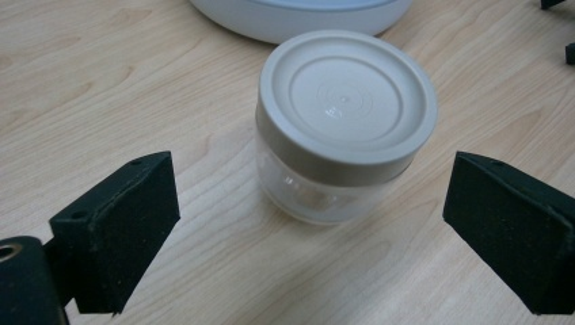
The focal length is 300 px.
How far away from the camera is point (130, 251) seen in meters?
0.072

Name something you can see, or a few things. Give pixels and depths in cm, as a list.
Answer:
- jar (345,127): 12.5 cm

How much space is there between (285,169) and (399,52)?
3.11 inches

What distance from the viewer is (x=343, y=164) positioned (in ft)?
0.361

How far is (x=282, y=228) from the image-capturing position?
0.182m

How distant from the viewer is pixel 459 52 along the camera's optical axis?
285 millimetres

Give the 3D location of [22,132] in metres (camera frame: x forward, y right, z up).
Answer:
(0.202, -0.184, 0.021)

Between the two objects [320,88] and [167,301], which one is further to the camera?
[167,301]

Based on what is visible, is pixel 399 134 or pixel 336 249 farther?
pixel 336 249

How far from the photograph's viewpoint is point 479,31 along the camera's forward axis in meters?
0.305

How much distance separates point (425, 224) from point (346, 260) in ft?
0.195

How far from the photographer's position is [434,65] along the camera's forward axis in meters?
0.271

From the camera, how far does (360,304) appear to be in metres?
0.164

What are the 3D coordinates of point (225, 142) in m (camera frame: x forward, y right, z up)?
(0.210, -0.044, 0.014)

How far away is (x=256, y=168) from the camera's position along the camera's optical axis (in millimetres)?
202

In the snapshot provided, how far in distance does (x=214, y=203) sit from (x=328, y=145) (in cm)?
10.2

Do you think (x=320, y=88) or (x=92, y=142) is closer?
(x=320, y=88)

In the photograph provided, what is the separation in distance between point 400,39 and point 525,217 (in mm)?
261
